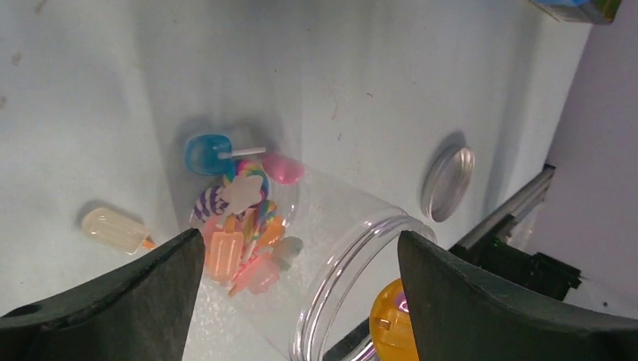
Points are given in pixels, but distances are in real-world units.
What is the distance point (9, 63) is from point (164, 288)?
0.09m

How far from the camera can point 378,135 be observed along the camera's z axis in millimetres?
295

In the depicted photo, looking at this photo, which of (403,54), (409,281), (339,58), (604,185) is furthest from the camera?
(604,185)

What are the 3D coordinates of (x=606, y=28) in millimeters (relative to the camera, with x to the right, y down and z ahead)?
(485, -258, 671)

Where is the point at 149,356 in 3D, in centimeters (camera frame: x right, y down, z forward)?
(-4.4, 4.5, 9.5)

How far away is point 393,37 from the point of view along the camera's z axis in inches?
10.51

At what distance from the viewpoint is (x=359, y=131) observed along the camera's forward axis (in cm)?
27.5

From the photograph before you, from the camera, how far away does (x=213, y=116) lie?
0.18 metres

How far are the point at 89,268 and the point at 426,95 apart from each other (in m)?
0.28

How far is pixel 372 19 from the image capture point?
24.4 centimetres

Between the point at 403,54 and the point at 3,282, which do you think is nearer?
the point at 3,282

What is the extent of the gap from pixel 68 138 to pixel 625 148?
859mm

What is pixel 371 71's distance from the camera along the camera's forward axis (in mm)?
261

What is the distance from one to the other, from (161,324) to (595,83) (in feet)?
2.75

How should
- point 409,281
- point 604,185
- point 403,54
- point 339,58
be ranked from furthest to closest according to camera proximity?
point 604,185, point 403,54, point 339,58, point 409,281

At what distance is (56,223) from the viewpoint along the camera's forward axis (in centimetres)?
14.8

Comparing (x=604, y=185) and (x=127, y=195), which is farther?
(x=604, y=185)

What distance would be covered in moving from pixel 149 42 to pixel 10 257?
0.10 meters

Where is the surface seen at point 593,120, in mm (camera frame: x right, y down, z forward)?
(506, -111, 727)

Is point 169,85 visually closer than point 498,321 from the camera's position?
No

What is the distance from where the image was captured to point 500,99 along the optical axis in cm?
45.1

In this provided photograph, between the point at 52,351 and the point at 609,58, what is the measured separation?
85.9 centimetres

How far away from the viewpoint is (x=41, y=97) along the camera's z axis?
5.16 inches
